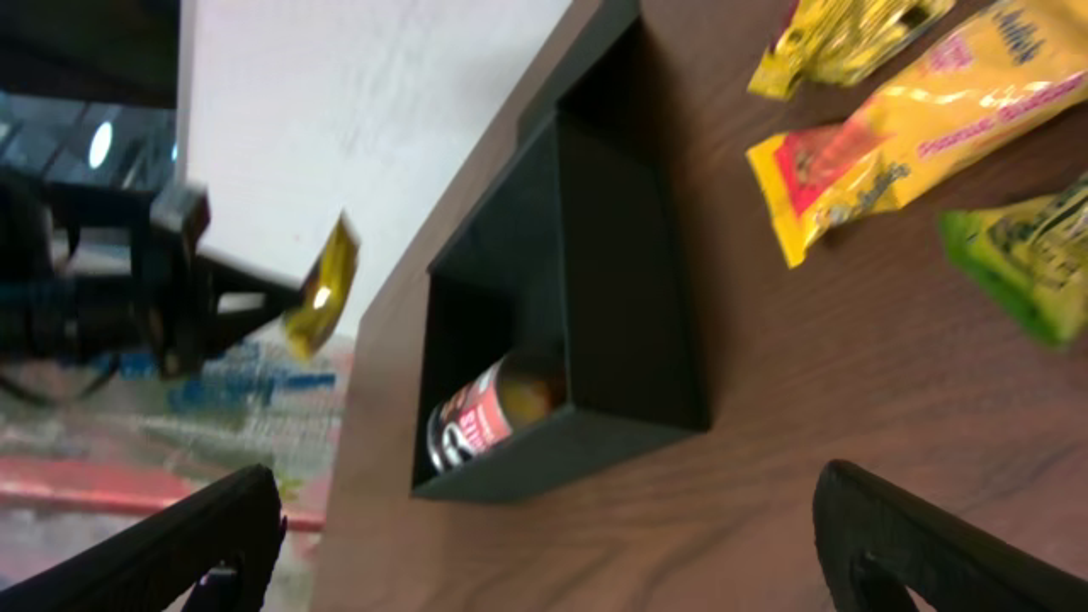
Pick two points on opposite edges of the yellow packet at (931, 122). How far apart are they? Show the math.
True size ~ 3.9 cm
Edges: (901, 72), (958, 168)
Size in the image = sqrt((958 - 901)**2 + (168 - 72)**2) = 112 px
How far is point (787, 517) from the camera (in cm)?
21.4
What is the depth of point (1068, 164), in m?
0.167
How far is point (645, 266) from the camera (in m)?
0.290
